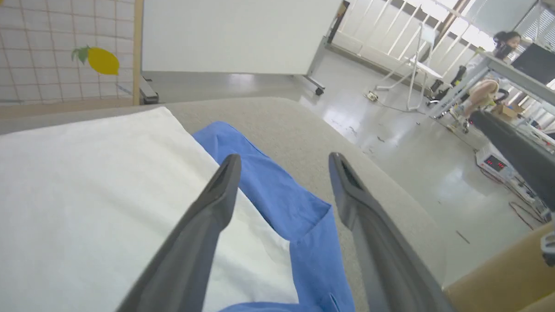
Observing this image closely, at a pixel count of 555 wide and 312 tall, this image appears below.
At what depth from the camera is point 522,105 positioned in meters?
2.454

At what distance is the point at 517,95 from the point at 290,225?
11.995ft

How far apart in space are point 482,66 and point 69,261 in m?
3.124

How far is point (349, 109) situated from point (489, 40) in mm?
2978

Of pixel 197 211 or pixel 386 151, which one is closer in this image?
pixel 197 211

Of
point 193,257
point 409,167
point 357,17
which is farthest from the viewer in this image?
point 357,17

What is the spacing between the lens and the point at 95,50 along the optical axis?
61.0cm

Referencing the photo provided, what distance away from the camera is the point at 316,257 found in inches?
8.77

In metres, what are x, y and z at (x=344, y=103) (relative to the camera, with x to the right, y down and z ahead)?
(0.525, -0.414, 1.739)

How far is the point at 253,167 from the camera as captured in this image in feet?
0.968

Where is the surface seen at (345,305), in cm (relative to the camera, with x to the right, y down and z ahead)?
(6.1, 13.3, 20.3)

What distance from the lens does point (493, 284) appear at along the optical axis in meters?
0.506

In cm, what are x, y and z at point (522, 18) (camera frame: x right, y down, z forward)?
(314.5, -176.3, 259.9)

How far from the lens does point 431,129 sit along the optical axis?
2086 mm

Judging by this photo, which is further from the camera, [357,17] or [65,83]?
[357,17]

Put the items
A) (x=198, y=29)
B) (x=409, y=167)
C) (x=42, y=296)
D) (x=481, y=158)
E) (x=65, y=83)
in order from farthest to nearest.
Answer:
(x=481, y=158)
(x=409, y=167)
(x=198, y=29)
(x=65, y=83)
(x=42, y=296)

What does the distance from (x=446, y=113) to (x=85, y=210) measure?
10.471ft

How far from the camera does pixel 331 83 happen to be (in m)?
1.992

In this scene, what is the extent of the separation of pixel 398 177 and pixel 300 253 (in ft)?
3.862

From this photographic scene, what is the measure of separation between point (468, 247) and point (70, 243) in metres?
1.365

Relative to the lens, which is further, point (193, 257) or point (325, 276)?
point (325, 276)

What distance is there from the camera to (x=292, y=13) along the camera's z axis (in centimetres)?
115.9

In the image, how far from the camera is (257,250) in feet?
0.744
